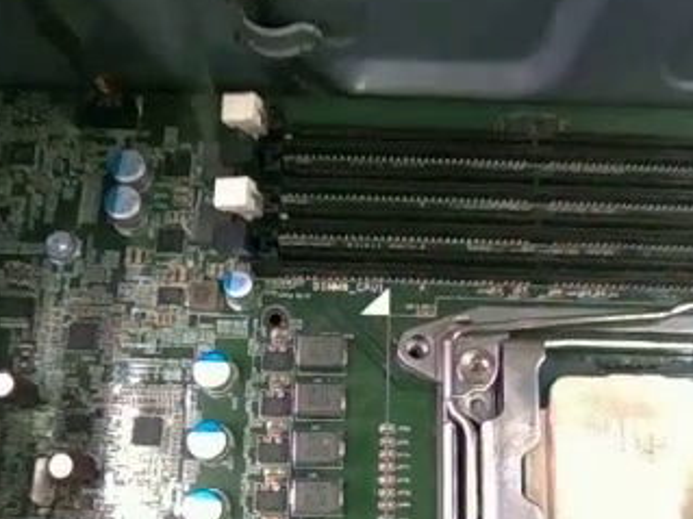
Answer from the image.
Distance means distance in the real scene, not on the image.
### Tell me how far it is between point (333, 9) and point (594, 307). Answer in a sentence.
The direct distance between point (333, 9) and point (594, 307) works out to 8.9 centimetres.

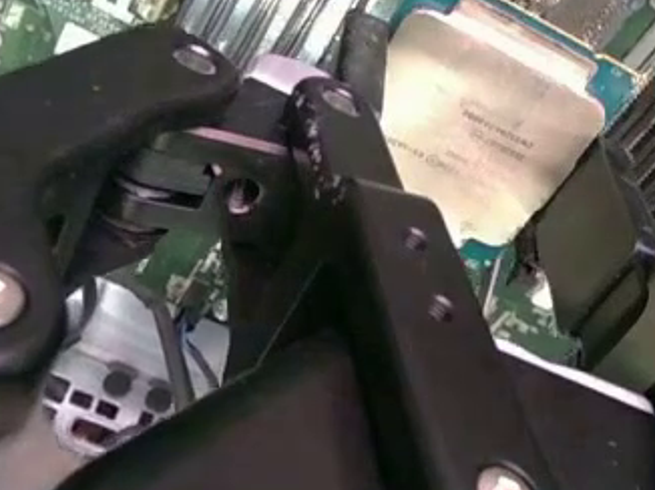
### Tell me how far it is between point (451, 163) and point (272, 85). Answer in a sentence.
The direct distance between point (451, 163) and point (272, 85) works out to 4.3 centimetres.

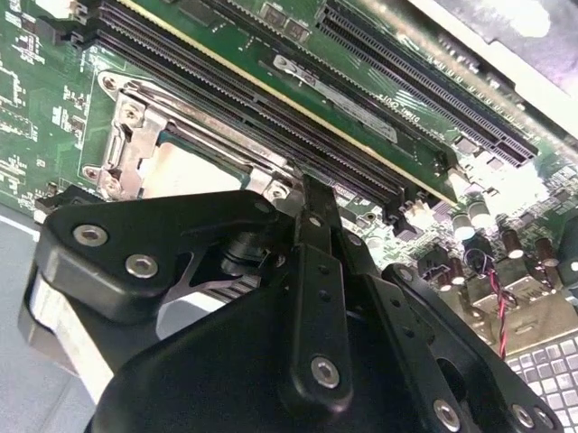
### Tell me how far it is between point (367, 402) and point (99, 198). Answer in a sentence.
The direct distance between point (367, 402) and point (99, 198) works out to 17.5 centimetres.

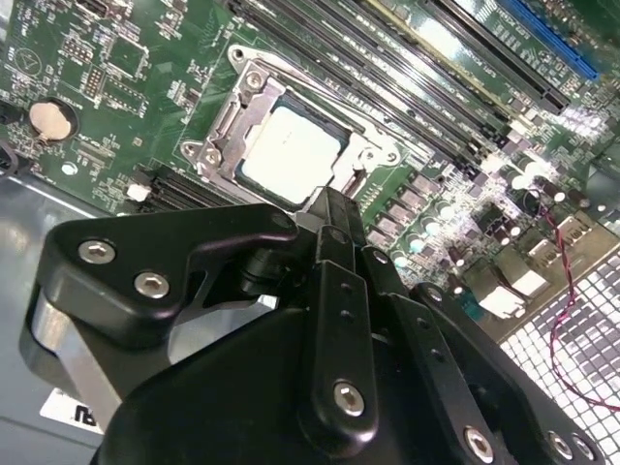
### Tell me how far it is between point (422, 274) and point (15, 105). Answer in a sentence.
The direct distance between point (422, 274) and point (15, 105) works out to 25.3 centimetres.

